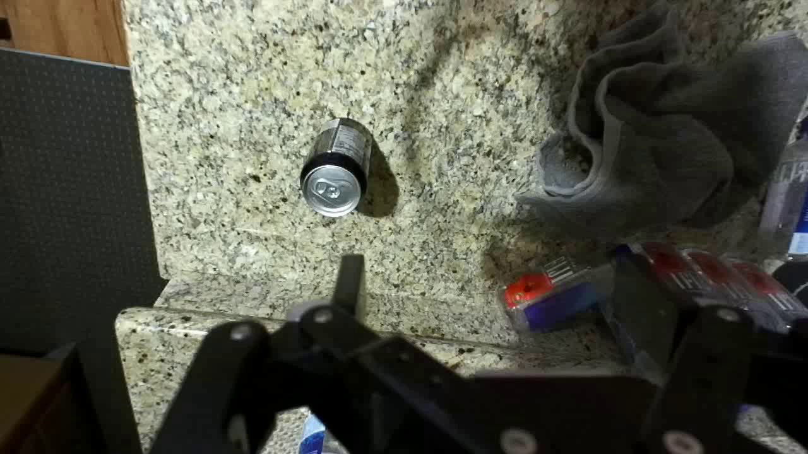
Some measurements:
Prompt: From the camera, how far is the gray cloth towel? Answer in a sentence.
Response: The gray cloth towel lies at roughly 0.458 meters from the camera.

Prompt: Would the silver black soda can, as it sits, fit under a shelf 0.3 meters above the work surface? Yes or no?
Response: Yes

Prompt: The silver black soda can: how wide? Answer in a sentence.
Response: Measured across, the silver black soda can comes to 0.060 meters.

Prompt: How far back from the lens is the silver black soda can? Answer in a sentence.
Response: Relative to the camera, the silver black soda can sits at a depth of 0.426 meters.

